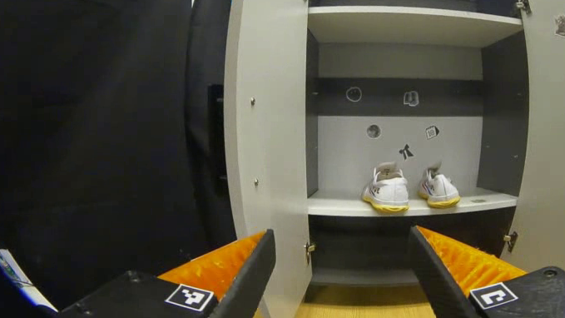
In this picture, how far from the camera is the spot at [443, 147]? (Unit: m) 0.647
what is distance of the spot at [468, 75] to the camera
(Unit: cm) 57.4
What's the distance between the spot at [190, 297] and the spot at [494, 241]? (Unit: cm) 65.3
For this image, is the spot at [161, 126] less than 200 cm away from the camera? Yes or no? yes
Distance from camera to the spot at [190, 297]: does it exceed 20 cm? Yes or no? no
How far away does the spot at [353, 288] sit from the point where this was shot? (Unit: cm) 60.2
